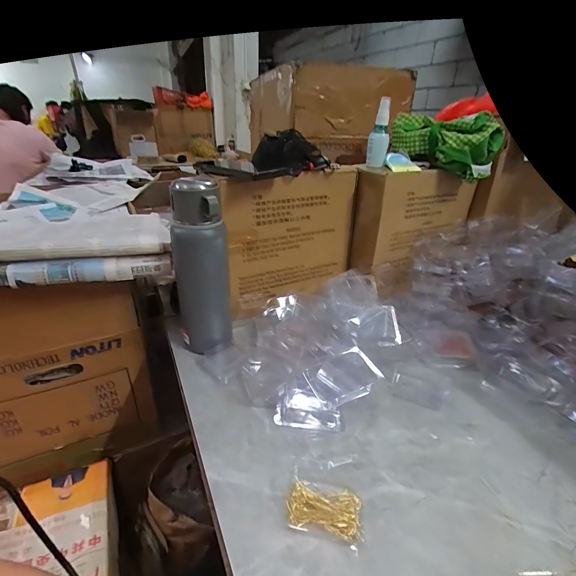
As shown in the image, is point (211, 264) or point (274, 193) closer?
point (211, 264)

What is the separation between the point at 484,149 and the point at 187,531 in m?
0.89

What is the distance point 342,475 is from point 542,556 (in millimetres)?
190

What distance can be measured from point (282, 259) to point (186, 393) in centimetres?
29.6

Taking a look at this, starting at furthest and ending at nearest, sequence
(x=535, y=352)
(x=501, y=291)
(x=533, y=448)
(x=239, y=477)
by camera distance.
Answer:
(x=501, y=291)
(x=535, y=352)
(x=533, y=448)
(x=239, y=477)

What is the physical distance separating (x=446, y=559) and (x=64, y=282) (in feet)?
1.86

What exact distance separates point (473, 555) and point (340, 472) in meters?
0.14

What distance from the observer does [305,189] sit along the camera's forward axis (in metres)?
0.59

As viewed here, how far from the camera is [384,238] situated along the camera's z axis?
65.4cm

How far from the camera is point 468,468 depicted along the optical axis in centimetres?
37.8

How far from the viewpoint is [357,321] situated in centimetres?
51.5

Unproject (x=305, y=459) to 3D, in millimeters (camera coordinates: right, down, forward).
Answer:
(20, 200, 379)

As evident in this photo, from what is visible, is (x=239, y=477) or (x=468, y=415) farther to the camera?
(x=468, y=415)

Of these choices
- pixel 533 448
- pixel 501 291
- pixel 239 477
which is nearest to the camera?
pixel 239 477

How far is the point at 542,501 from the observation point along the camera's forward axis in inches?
13.68

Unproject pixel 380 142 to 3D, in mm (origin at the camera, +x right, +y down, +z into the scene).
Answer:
(180, -283, 629)

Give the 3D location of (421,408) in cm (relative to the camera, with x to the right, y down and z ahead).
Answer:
(18.9, 17.0, 45.8)

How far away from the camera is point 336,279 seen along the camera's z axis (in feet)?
2.01

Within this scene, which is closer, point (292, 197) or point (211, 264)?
point (211, 264)

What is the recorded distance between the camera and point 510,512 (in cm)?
33.5

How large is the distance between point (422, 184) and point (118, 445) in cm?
86.5

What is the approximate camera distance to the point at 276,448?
390 mm

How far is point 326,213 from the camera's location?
0.64m
